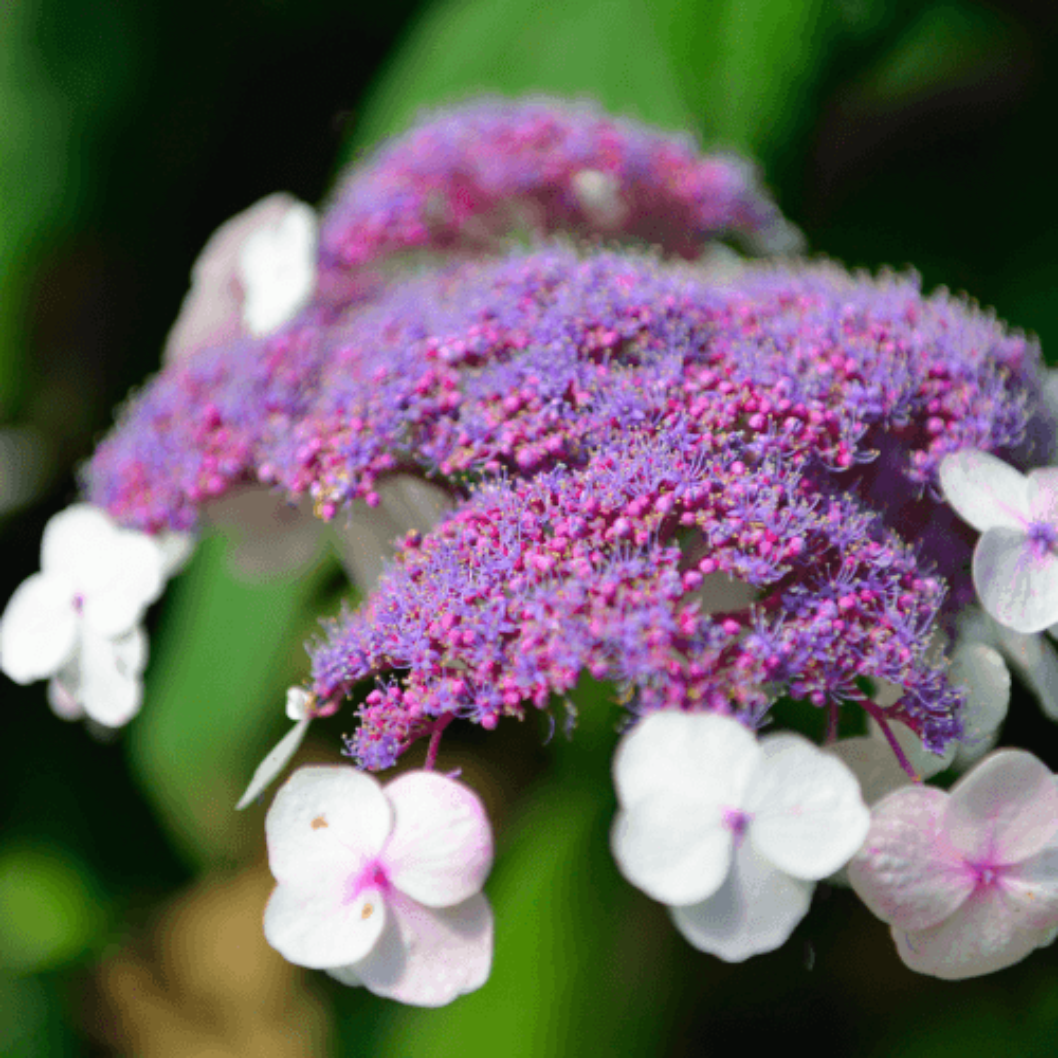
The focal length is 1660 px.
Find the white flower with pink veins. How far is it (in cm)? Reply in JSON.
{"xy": [381, 881], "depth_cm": 18.9}
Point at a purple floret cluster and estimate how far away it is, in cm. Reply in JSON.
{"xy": [602, 441], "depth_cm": 20.3}
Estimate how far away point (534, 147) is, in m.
0.287
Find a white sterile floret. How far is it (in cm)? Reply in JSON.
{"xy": [731, 826], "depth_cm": 17.4}
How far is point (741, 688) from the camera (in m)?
0.179
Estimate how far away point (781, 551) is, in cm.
18.8
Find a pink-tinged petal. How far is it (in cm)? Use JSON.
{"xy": [910, 862], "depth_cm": 18.8}
